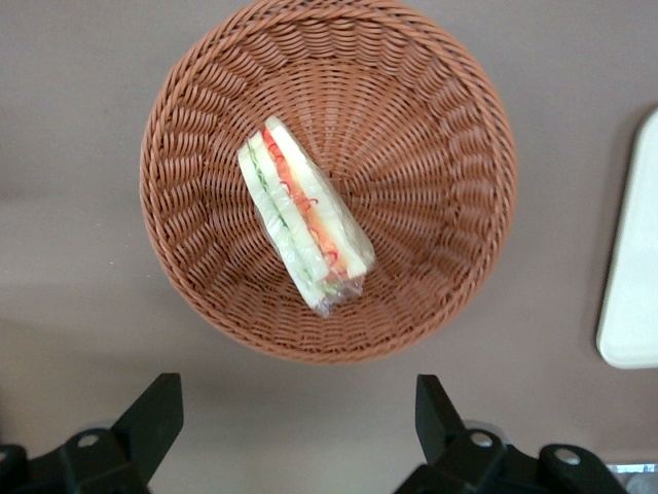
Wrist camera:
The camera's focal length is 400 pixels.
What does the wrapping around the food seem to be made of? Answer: It seems to be made of thin, clear plastic.
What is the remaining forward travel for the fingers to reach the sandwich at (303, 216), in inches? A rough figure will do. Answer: roughly 5 in
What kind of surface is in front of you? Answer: A plain, smooth grey surface
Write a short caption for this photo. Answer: A wrapped sandwich lies in a round woven basket, with black gripper fingers below.
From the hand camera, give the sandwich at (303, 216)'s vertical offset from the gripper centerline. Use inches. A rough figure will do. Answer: 2 in up
